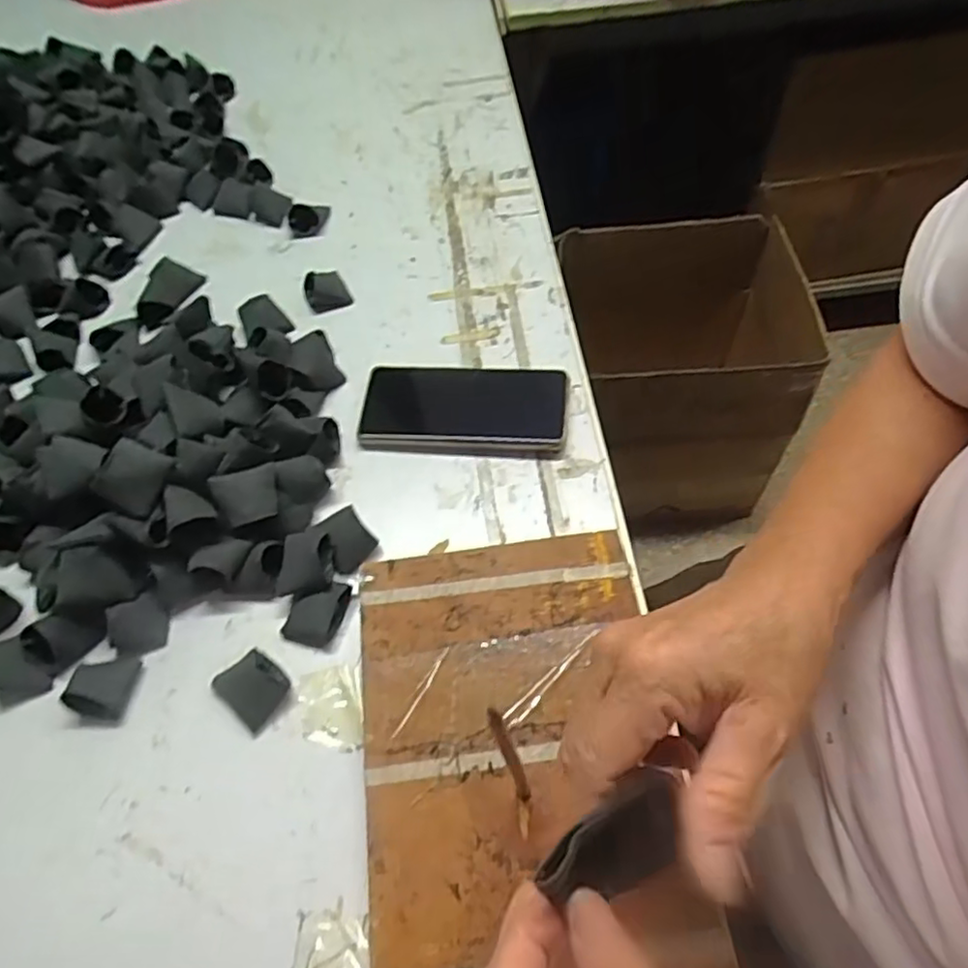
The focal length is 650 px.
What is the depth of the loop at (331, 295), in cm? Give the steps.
Opposite edges: (305, 296), (352, 296)
Physical size across the view ≈ 4.3 cm
Apparent size = 352 − 305 = 47 px
Depth = focal length × physical size ÷ apparent size = 650 × 4.3 ÷ 47 = 59.5 cm
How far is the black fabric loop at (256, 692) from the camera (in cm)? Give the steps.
Opposite edges: (219, 673), (267, 725)
Physical size across the view ≈ 4.5 cm
Apparent size = √((267 − 219)² + (725 − 673)²) = 71 px
Depth = focal length × physical size ÷ apparent size = 650 × 4.5 ÷ 71 = 41.2 cm
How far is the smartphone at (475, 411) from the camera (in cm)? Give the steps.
Opposite edges: (362, 408), (565, 414)
Physical size across the view ≈ 16.2 cm
Apparent size = √((565 − 362)² + (414 − 408)²) = 203 px
Depth = focal length × physical size ÷ apparent size = 650 × 16.2 ÷ 203 = 51.9 cm
